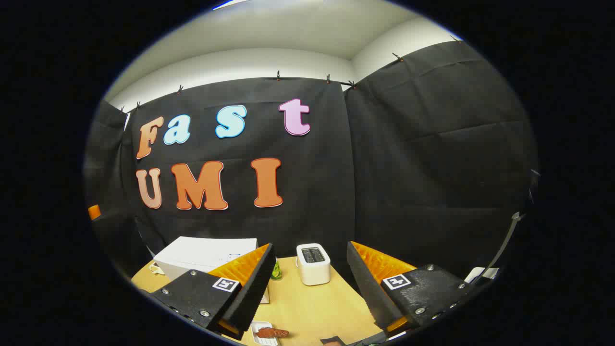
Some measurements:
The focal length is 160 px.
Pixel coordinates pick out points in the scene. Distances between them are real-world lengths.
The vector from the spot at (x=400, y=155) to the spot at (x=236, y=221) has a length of 40.1 in.
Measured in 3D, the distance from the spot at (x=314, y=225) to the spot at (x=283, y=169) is 17.2 in.
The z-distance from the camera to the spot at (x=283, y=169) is 34.5 in.
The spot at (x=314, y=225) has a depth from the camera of 36.1 in.
